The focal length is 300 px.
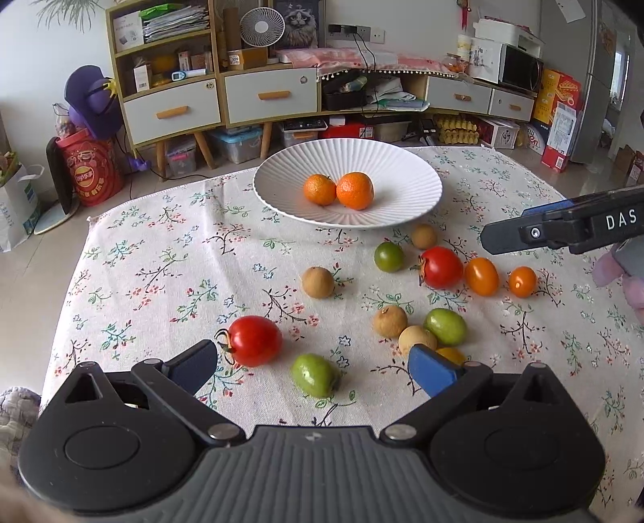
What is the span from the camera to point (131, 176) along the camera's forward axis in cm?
111.5

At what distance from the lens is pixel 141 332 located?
22.2 centimetres

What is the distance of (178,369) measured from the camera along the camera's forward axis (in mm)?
102

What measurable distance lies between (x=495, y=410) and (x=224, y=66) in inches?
47.94

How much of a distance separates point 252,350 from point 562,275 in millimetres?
340

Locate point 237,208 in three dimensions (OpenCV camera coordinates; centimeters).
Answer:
(-9.0, -8.0, 34.4)

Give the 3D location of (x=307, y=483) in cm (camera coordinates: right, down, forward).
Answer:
(-0.1, 3.8, 4.5)

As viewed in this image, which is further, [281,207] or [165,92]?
[165,92]

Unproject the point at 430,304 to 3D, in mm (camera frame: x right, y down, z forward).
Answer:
(99, 24, 238)

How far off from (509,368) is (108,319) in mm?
345

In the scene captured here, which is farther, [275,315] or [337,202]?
[337,202]

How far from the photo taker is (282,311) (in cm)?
23.8

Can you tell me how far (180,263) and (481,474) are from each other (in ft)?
0.96

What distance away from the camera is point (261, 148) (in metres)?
1.17

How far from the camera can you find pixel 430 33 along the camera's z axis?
44.11 inches

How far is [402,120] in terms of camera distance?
4.058 ft

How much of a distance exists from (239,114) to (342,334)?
1055 mm

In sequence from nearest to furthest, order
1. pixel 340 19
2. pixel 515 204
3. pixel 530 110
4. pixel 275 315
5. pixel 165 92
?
pixel 275 315 → pixel 515 204 → pixel 165 92 → pixel 340 19 → pixel 530 110

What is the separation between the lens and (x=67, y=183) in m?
0.90

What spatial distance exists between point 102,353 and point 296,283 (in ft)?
0.61

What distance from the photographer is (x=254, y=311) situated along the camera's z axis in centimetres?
23.8

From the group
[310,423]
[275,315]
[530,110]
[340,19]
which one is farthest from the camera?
[530,110]

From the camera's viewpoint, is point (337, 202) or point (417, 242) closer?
point (417, 242)
